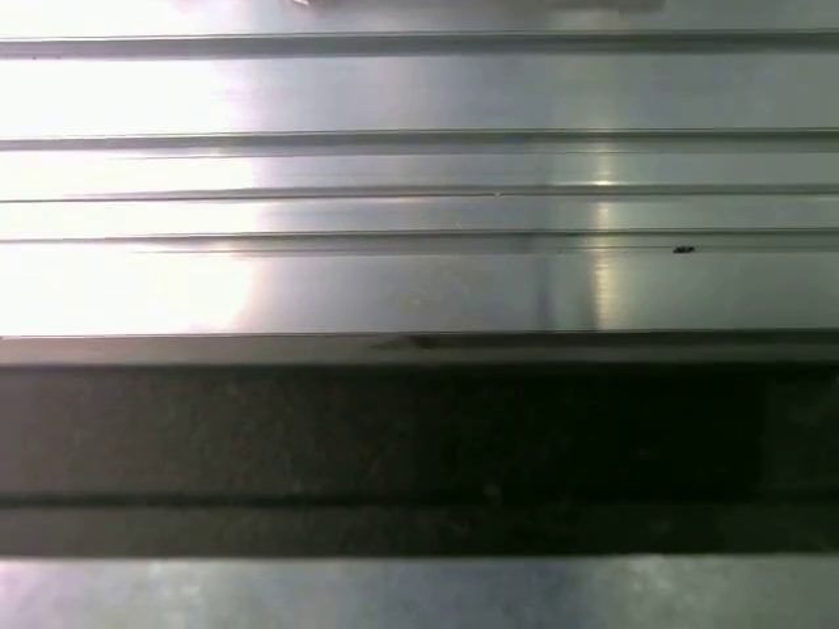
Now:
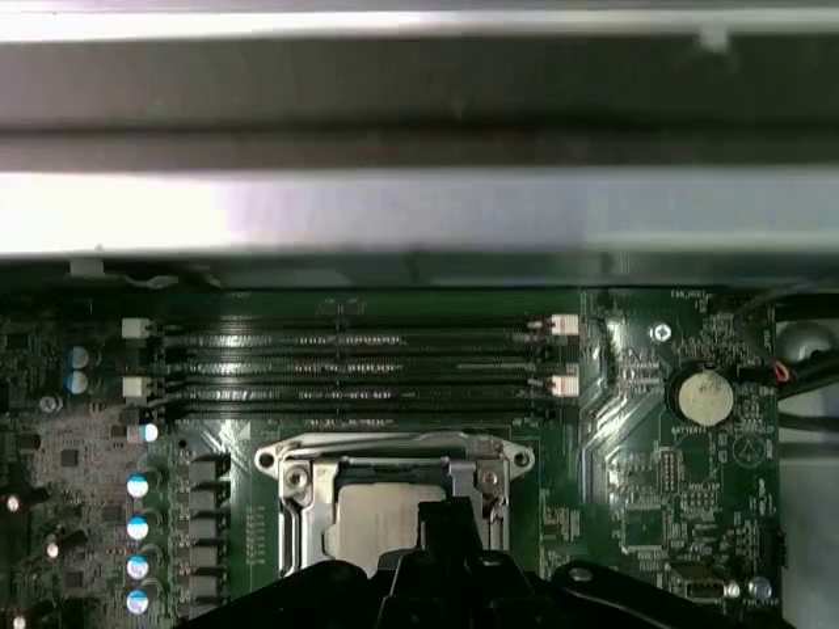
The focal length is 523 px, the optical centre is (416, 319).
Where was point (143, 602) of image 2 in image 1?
out of view
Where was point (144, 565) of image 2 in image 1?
out of view
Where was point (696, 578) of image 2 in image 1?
out of view
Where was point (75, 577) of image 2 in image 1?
out of view
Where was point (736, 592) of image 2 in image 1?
out of view
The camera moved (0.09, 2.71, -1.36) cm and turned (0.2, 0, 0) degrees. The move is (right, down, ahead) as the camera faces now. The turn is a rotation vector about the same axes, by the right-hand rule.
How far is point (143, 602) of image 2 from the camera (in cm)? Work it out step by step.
Same point in image 1: out of view, so can't triangulate
Estimated depth ≈ 18.3 cm
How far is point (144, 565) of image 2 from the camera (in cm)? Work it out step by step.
Same point in image 1: out of view, so can't triangulate
Estimated depth ≈ 18.3 cm
